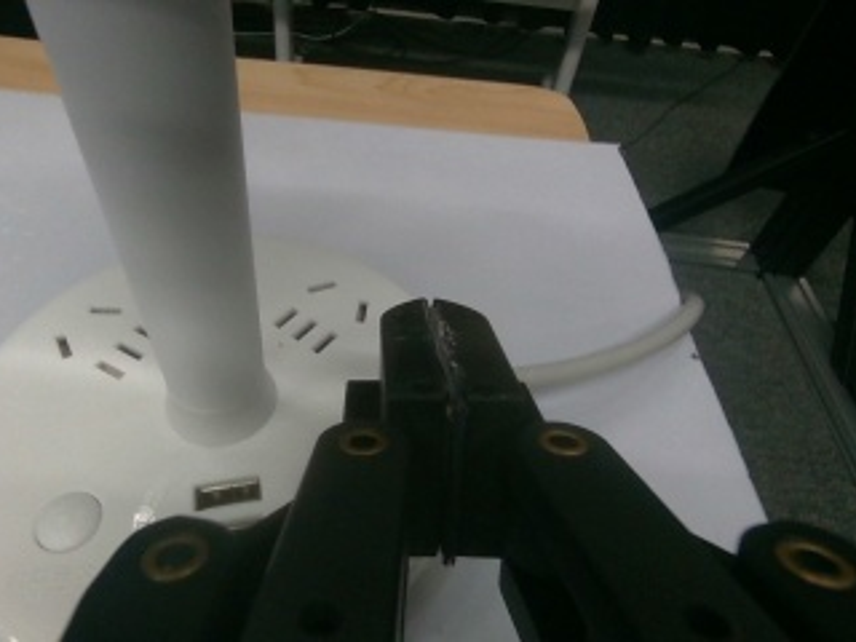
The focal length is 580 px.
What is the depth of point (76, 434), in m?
0.13
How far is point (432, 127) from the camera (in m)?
0.32
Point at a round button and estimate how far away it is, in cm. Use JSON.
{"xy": [68, 522], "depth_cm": 11.3}
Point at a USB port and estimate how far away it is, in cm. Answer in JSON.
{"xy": [226, 496], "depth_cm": 11.9}
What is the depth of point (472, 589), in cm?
13.5
